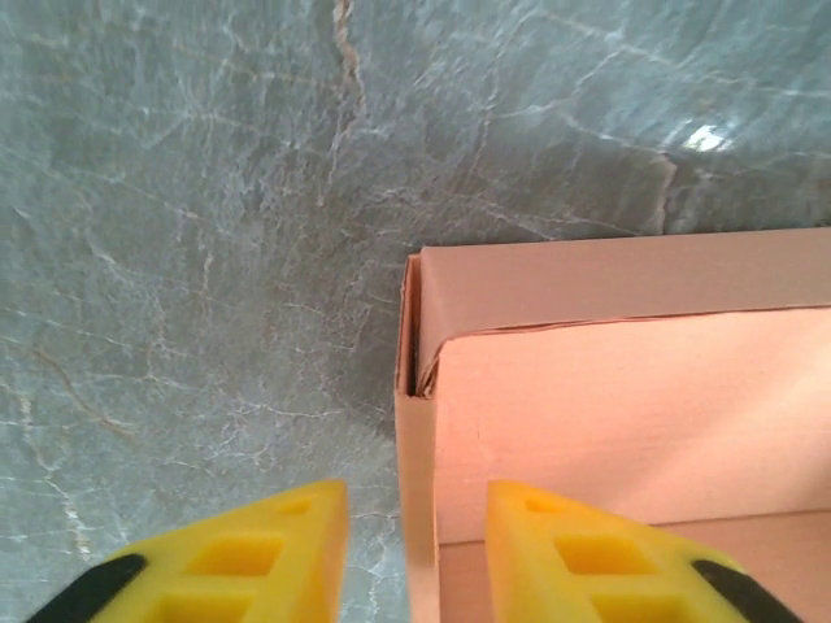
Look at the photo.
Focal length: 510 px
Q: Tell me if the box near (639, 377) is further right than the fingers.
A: yes
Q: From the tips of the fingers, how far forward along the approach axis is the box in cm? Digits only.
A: 3.6
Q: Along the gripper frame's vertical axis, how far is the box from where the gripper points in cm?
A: 0.4 up
